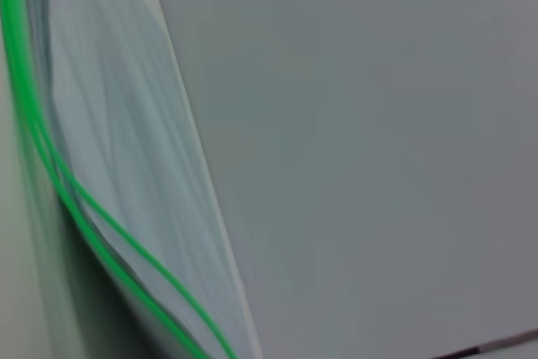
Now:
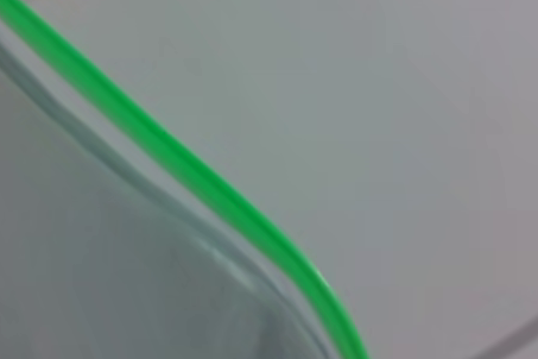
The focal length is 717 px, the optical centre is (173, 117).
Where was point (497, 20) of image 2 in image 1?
out of view
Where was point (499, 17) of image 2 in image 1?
out of view
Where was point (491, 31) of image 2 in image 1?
out of view
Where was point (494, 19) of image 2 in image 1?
out of view
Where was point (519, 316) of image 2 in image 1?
out of view
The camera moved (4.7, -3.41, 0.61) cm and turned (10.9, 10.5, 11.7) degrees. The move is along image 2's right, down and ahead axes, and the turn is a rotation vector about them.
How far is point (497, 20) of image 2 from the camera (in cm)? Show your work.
In image 1: out of view, so can't triangulate
Estimated depth ~ 47.1 cm
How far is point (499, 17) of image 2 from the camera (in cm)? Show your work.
In image 1: out of view, so can't triangulate
Estimated depth ~ 47.2 cm
